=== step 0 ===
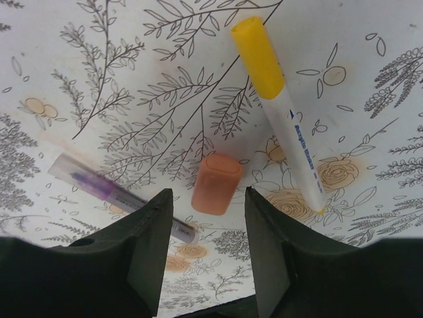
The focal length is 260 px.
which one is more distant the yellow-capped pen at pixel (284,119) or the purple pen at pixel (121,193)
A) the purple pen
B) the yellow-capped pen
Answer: A
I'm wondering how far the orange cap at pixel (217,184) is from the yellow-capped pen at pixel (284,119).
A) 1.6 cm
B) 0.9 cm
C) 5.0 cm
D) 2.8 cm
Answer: C
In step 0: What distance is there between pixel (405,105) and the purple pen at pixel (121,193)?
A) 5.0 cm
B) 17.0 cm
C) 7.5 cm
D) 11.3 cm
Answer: B
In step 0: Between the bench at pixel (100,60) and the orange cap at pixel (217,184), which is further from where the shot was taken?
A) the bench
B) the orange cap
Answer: B
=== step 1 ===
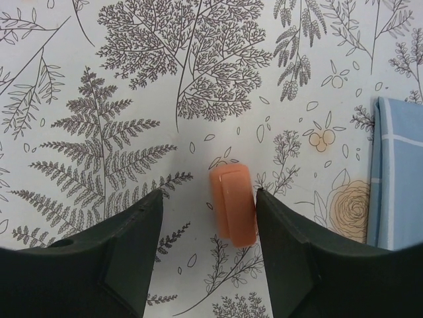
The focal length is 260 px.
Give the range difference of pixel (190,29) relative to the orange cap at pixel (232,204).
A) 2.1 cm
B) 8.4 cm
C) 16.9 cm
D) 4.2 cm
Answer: A
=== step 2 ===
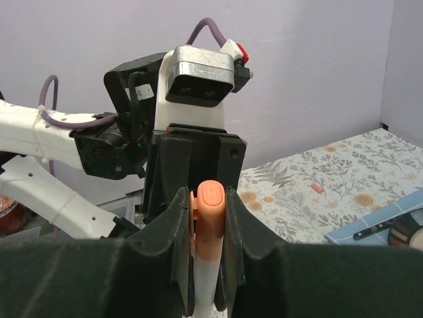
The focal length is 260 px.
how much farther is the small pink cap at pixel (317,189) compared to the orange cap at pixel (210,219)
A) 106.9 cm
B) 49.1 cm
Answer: B
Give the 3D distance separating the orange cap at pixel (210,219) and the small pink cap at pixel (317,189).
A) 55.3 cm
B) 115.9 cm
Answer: A
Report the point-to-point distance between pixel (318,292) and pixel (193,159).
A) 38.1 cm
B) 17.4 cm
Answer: B
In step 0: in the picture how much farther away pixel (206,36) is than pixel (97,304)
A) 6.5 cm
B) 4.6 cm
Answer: B
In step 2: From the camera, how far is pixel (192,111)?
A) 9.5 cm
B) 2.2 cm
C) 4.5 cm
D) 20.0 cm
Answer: D
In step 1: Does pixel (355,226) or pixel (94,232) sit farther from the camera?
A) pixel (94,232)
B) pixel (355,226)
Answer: B
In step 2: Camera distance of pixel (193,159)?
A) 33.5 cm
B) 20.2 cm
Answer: B
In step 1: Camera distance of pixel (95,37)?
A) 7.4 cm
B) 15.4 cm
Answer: B
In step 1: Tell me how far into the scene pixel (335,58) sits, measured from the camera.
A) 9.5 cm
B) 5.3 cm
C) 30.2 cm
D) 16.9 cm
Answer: D
